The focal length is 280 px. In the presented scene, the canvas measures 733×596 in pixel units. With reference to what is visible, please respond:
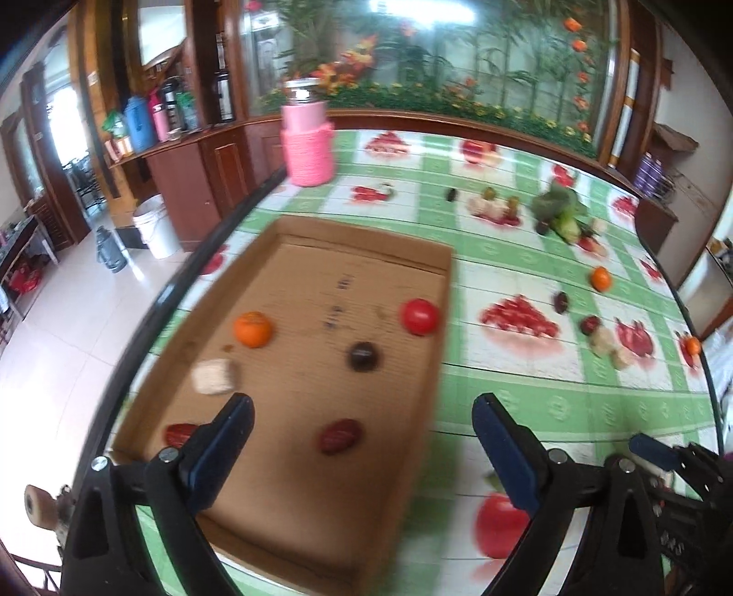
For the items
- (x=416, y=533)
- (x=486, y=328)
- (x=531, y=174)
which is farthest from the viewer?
(x=531, y=174)

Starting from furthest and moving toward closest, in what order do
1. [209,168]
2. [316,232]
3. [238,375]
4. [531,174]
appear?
[209,168] > [531,174] > [316,232] > [238,375]

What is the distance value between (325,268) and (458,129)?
1.052m

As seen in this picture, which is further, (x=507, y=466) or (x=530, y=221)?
(x=530, y=221)

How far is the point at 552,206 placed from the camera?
34.3 centimetres

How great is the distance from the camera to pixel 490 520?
142 millimetres

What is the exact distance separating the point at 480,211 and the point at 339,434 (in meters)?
0.356

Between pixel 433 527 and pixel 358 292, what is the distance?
0.697 ft

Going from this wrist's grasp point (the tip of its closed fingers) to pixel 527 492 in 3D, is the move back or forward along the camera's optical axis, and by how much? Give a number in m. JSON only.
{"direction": "back", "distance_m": 0.072}

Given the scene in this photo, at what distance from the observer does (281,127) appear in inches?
41.58

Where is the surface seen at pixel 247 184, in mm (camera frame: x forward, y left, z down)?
(1300, 611, -704)

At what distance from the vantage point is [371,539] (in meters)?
0.138

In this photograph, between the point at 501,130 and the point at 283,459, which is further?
the point at 501,130

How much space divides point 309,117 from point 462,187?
283 millimetres

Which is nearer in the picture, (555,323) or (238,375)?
(238,375)

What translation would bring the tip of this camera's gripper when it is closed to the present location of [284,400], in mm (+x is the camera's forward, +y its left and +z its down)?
(71, 59, 29)

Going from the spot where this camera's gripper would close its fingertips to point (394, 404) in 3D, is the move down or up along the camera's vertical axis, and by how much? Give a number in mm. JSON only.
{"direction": "down", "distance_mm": 30}

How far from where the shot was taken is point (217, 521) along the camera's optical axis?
13.8cm

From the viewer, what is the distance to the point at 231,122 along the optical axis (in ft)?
3.490

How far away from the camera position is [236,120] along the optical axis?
3.447ft

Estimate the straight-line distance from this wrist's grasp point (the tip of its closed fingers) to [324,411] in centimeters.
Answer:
8.0

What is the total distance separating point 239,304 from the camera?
0.264 m

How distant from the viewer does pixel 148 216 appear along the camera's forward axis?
4.216 ft

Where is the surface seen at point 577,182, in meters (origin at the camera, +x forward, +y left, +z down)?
(0.419, -0.462, -0.286)

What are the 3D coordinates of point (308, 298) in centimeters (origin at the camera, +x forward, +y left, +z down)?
(26.7, 5.2, -1.7)

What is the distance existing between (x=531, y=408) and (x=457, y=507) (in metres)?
0.103

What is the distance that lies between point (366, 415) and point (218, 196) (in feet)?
4.840
